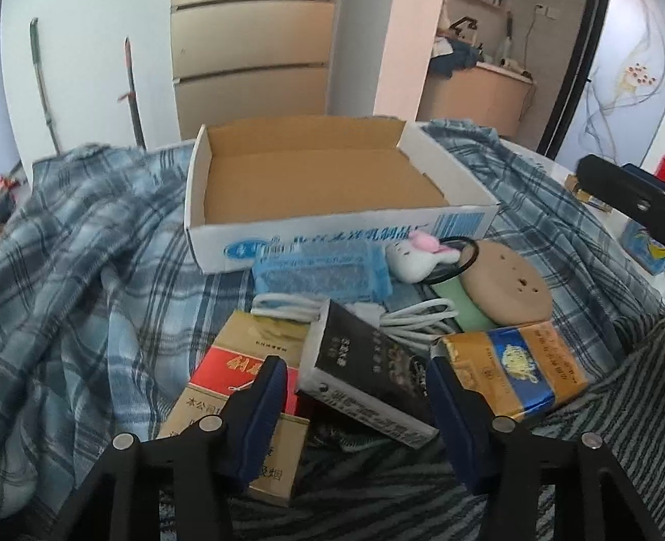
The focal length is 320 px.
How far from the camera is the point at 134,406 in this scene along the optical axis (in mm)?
128

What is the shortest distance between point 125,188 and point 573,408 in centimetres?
41.2

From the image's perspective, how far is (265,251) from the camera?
0.617 feet

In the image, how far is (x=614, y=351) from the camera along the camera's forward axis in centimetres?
16.9

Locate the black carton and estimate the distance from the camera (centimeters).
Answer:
[366, 371], 11.6 centimeters

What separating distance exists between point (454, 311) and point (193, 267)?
0.580 feet

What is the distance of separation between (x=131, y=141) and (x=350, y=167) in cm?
142.0

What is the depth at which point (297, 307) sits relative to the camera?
0.516ft

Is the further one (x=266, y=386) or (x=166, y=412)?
(x=166, y=412)

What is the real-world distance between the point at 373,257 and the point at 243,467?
0.479 feet

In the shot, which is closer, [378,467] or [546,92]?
[378,467]

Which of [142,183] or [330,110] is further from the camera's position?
[330,110]

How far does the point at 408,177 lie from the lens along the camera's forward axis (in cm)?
32.2

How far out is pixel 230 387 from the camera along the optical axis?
0.398 ft

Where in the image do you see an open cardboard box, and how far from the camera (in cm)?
[325, 181], 29.4 cm

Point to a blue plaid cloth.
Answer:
(74, 243)

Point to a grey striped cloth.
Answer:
[381, 514]

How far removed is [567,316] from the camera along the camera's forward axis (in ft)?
0.663

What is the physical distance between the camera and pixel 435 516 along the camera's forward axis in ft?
0.300

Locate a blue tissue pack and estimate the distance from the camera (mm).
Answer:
[320, 273], 180 mm

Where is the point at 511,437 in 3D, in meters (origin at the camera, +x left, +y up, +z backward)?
(-0.044, -0.042, -0.062)

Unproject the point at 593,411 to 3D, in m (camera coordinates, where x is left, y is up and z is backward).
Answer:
(-0.148, -0.081, -0.120)
